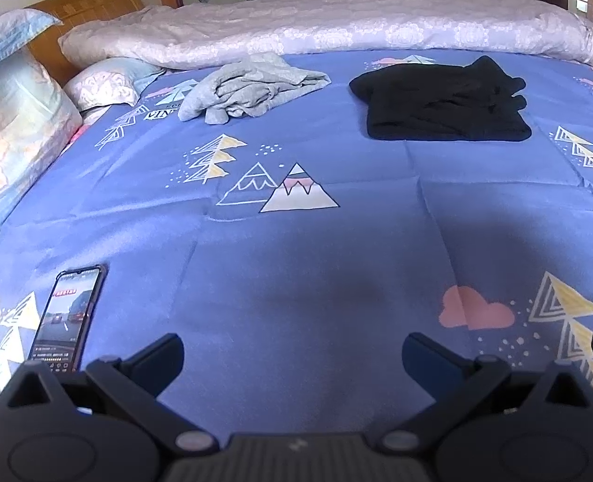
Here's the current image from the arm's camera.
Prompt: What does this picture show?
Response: A gripper faces a bed with a blue printed sheet, on which lie a phone, a crumpled grey garment and a black piece of clothing, with a pale quilt at the far side.

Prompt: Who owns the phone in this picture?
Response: The photo can't tell us who owns the phone.

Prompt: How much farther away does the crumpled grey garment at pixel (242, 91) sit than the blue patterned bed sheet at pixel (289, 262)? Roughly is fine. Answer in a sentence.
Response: The depth gap between the blue patterned bed sheet at pixel (289, 262) and the farther crumpled grey garment at pixel (242, 91) is 9 inches.

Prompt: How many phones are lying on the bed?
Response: One phone

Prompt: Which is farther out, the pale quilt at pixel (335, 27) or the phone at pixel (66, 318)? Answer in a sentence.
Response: Between the phone at pixel (66, 318) and the pale quilt at pixel (335, 27), the one that lies farther from the camera is the pale quilt.

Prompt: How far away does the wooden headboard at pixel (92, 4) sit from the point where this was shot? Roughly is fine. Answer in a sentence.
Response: The camera sees the wooden headboard at pixel (92, 4) at a depth of 46 inches.

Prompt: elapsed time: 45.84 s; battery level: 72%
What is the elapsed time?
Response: 45.84 s

